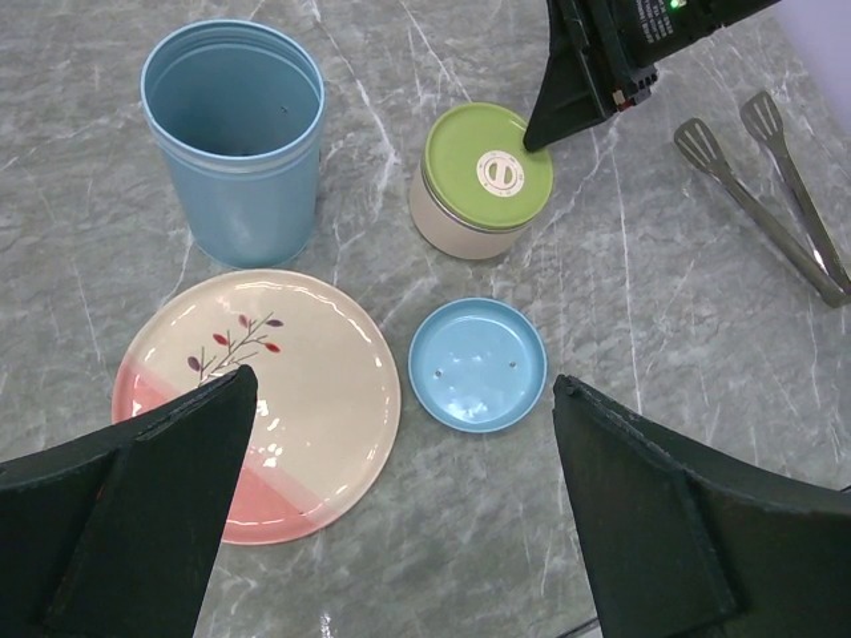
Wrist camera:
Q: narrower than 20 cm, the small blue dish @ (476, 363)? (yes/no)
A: yes
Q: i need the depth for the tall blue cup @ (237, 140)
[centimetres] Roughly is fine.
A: around 42 cm
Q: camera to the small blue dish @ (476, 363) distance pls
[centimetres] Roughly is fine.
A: around 45 cm
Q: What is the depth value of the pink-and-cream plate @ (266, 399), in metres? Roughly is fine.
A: around 0.40 m
